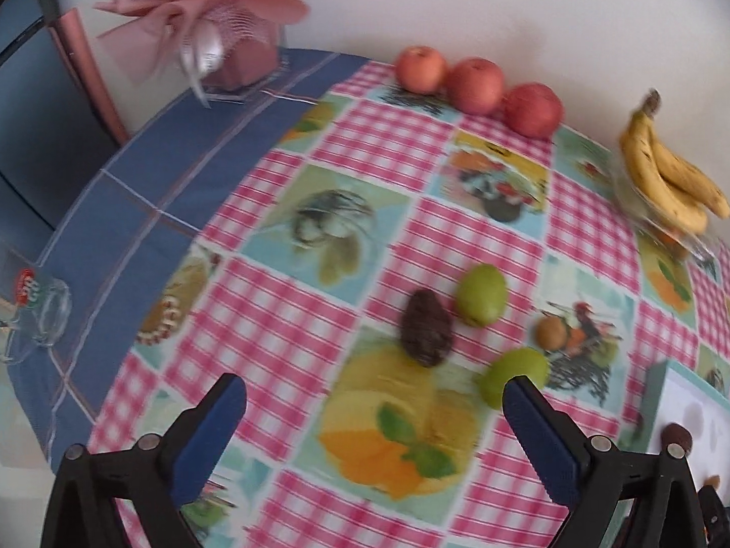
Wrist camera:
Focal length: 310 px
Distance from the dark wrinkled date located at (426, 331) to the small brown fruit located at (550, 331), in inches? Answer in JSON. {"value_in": 3.9}
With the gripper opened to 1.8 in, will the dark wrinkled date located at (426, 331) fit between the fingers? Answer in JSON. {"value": true}
